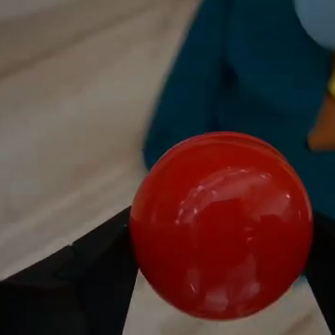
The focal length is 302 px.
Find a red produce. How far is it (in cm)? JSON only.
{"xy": [219, 223], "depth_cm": 7.6}
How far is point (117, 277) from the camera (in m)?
0.079
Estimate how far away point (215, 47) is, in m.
0.235
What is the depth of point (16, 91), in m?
0.201
